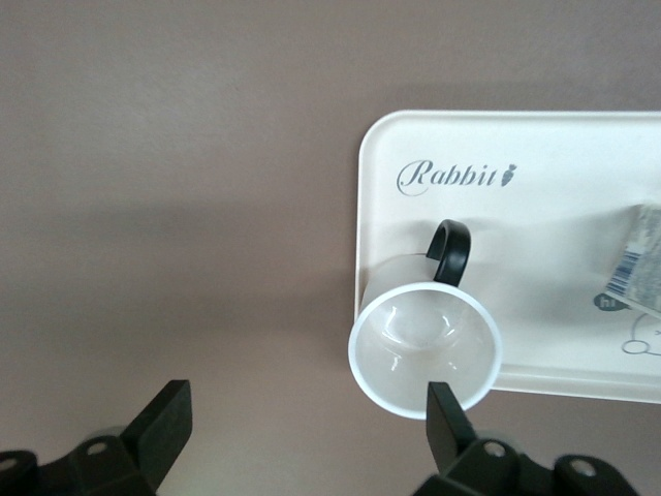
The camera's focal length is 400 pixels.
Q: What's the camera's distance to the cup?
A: 340 millimeters, roughly.
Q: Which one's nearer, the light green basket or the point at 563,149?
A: I can't spot any light green basket.
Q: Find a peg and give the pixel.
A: No peg in view, so I can't say.
